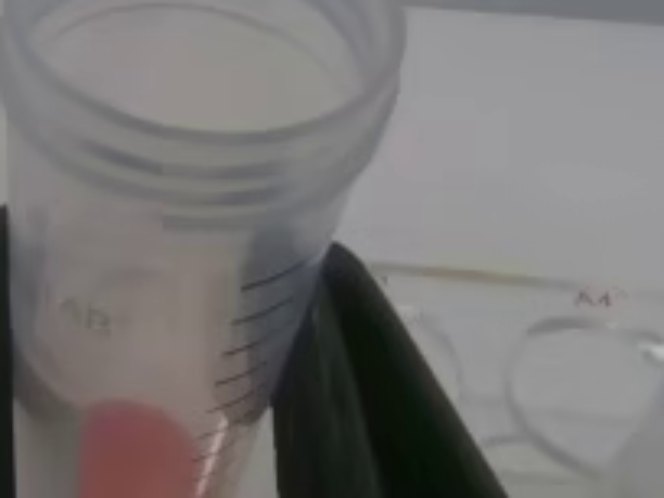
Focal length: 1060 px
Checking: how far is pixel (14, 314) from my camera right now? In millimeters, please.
Roughly 109 millimeters from the viewpoint.
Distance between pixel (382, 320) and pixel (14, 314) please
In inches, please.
About 1.5 inches, straight-line.
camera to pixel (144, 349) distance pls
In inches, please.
4.1 inches, roughly.
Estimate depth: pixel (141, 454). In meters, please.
Somewhere near 0.114 meters.
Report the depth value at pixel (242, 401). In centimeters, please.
Close to 11.4 centimeters.
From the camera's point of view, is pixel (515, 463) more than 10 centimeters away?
Yep
